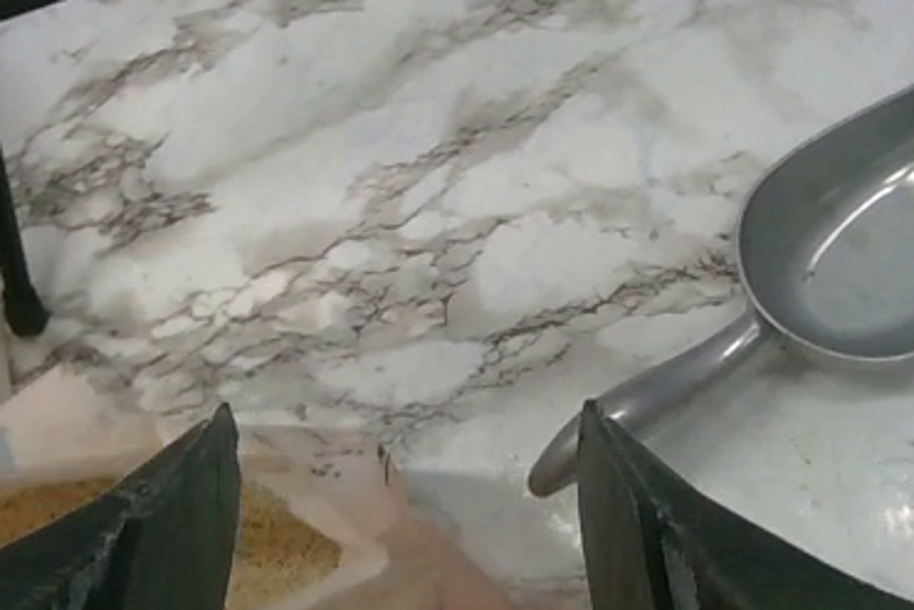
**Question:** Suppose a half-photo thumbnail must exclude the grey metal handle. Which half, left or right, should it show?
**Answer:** Left

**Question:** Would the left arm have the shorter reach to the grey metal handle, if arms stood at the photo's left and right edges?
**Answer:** No

